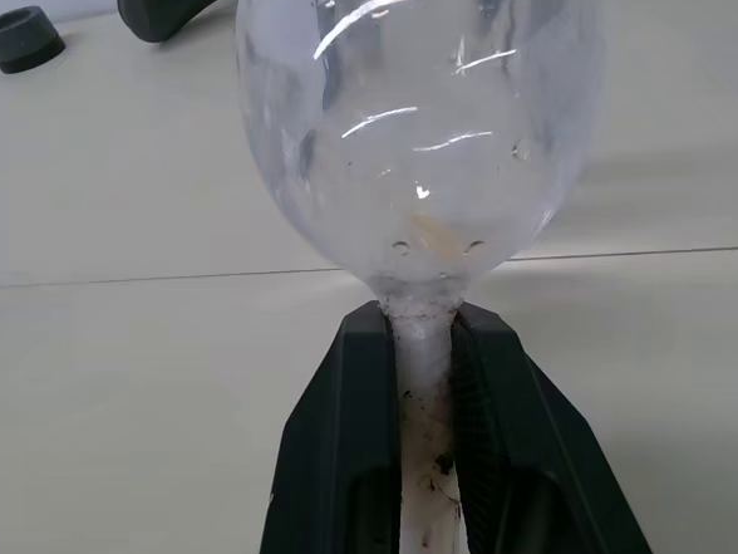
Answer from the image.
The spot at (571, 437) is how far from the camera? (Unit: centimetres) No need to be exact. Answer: About 6 cm from the camera.
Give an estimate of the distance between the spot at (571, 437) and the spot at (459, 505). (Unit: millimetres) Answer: Approximately 25 mm.
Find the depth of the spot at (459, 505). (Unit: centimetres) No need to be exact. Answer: It's 8 cm away.
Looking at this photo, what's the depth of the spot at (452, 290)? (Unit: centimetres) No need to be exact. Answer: The camera is 9 cm from the spot at (452, 290).
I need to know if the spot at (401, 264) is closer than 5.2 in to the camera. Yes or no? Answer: yes
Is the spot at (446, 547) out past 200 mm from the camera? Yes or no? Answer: no
